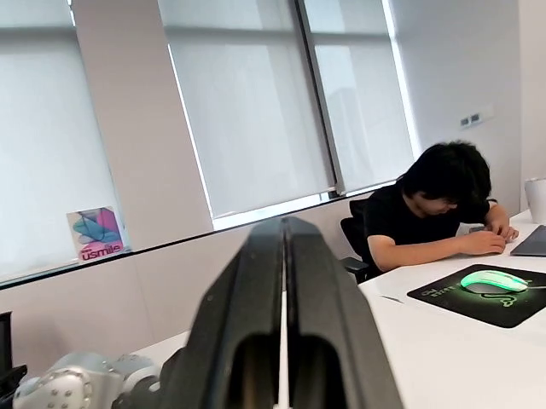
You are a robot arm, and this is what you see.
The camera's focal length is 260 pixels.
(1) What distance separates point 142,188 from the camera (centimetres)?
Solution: 159
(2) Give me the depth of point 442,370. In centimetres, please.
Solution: 39
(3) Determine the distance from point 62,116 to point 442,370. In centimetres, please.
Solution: 203
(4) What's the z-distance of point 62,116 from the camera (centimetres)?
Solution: 150
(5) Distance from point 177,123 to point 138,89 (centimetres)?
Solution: 29
